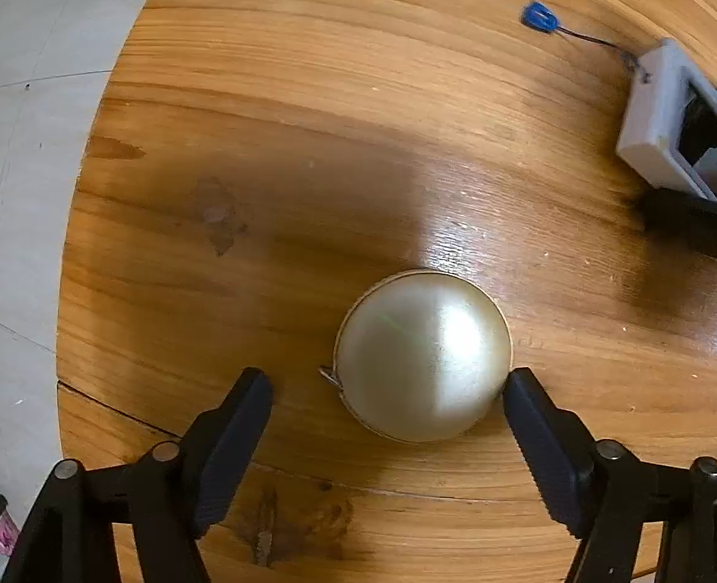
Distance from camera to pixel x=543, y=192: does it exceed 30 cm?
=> No.
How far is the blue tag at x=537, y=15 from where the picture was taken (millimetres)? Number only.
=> 104
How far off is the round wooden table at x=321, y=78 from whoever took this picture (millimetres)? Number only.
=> 108
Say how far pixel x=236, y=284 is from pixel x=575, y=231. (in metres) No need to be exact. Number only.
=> 0.11
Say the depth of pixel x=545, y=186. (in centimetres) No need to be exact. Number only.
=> 11
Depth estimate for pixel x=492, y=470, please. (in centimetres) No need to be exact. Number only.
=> 12
